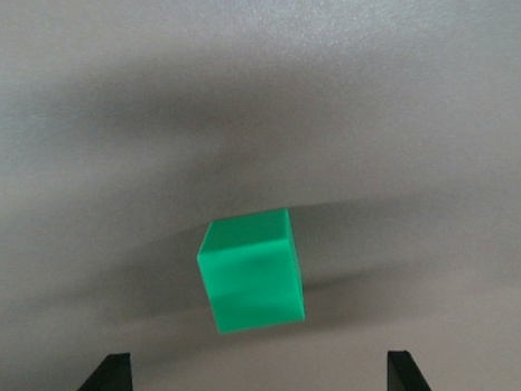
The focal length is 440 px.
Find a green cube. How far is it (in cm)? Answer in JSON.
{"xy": [247, 258], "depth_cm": 15.8}
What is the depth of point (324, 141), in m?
0.177
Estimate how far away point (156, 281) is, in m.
0.197
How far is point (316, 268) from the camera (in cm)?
19.6
